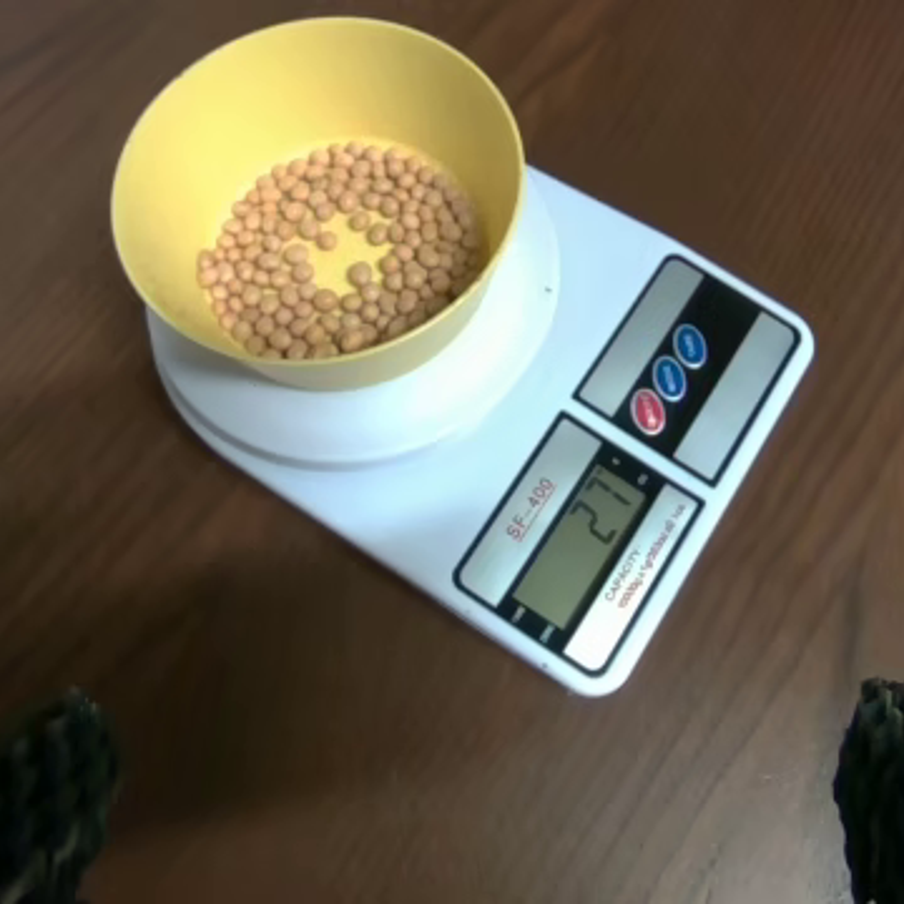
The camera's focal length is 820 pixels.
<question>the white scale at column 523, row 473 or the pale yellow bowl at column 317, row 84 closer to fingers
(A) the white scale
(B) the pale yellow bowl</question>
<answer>(A) the white scale</answer>
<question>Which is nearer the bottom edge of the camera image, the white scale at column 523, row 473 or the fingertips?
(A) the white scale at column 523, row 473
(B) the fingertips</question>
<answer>(B) the fingertips</answer>
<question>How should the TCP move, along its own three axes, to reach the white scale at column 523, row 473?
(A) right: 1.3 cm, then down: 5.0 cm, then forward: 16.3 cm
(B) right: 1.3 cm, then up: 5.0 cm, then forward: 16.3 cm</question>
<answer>(A) right: 1.3 cm, then down: 5.0 cm, then forward: 16.3 cm</answer>
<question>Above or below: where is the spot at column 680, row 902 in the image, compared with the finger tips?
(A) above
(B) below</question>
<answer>(B) below</answer>
